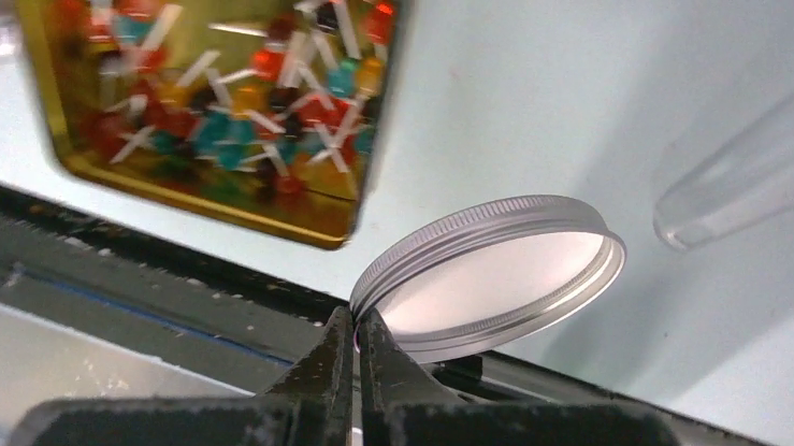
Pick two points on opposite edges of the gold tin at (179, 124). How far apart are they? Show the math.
Physical span ≈ 17.0 cm
Endpoints: (47, 124), (375, 124)
Span in pixels = 375 − 47 = 328 px
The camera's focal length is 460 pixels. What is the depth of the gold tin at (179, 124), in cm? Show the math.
Distance from the camera = focal length × physical span ÷ span in pixels = 460 × 17.0 ÷ 328 = 23.8 cm
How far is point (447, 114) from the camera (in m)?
0.24
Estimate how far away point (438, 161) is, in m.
0.26
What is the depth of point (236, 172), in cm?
27.5
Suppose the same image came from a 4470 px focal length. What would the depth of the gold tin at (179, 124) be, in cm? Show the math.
Distance from the camera = focal length × physical span ÷ span in pixels = 4470 × 17.0 ÷ 328 = 231.7 cm
